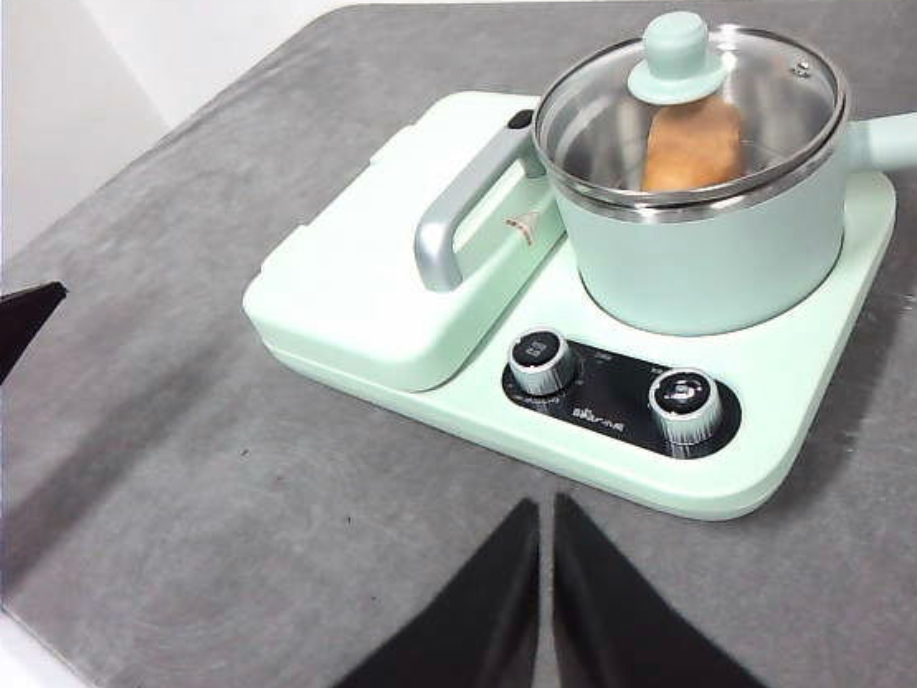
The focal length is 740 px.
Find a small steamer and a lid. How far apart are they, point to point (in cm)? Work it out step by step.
Small steamer: pixel (712, 229), depth ≈ 34.8 cm
Lid: pixel (694, 106), depth ≈ 37.2 cm
Gap across the image ≈ 6.5 cm
Depth gap = 37.2 − 34.8 = 2.4 cm
Total distance = √(gap across the image² + depth gap²) = √(6.5² + 2.4²) = 6.9 cm
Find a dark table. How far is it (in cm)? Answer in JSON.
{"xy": [199, 511], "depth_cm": 48.7}
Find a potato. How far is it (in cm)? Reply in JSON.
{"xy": [691, 148], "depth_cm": 38.2}
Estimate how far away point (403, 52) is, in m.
0.895
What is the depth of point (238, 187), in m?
0.773
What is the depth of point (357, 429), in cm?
50.0
